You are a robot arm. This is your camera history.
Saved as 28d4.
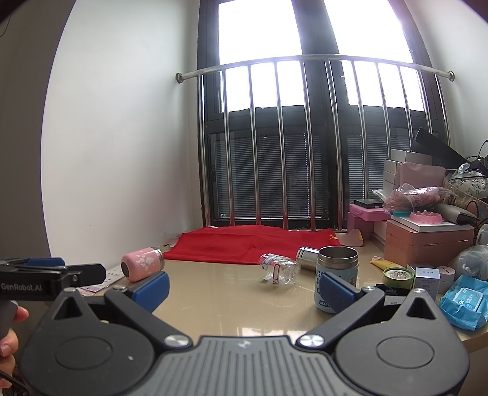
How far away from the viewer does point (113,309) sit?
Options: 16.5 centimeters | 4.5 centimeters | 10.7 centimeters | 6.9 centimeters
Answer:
6.9 centimeters
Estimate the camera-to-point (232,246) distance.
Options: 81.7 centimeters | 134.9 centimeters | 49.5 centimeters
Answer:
81.7 centimeters
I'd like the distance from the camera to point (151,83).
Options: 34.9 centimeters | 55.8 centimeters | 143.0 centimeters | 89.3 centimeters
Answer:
89.3 centimeters
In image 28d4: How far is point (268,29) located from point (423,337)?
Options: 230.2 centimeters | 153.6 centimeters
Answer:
153.6 centimeters
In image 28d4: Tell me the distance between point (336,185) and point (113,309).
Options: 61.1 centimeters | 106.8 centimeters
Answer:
106.8 centimeters
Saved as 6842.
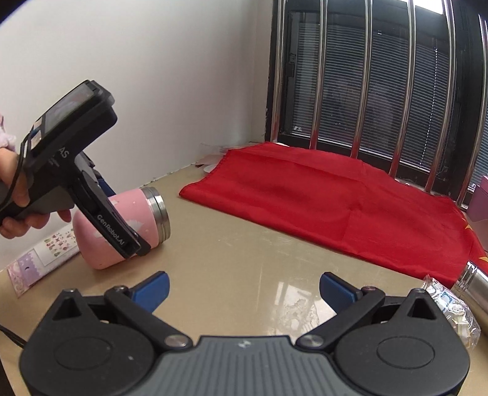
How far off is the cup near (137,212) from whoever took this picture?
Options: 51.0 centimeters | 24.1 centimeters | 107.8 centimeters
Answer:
24.1 centimeters
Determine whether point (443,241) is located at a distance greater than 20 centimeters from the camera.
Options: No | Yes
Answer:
Yes
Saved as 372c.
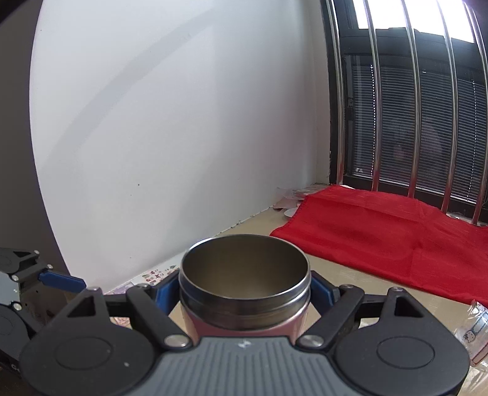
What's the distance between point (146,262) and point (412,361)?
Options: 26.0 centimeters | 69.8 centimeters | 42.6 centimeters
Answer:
42.6 centimeters
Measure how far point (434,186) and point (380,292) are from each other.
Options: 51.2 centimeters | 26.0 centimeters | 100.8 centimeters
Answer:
51.2 centimeters
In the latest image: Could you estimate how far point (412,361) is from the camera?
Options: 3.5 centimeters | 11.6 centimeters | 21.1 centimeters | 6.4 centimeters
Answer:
3.5 centimeters
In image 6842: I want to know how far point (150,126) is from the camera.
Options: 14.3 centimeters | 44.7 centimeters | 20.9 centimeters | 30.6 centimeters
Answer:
44.7 centimeters
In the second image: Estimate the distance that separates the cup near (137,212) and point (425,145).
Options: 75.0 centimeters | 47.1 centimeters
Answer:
75.0 centimeters
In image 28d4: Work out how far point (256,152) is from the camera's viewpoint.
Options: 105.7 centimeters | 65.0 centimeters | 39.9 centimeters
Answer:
105.7 centimeters
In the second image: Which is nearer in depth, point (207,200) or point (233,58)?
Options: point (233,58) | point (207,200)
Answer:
point (207,200)
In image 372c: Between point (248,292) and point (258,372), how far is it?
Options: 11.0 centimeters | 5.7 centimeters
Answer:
11.0 centimeters
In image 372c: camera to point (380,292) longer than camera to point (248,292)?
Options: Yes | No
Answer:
Yes
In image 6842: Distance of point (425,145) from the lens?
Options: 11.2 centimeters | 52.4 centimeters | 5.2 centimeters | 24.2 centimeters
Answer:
52.4 centimeters
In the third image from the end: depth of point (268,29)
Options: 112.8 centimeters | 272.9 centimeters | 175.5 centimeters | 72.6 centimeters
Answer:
112.8 centimeters
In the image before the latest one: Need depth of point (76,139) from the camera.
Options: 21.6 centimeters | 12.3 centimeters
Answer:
12.3 centimeters
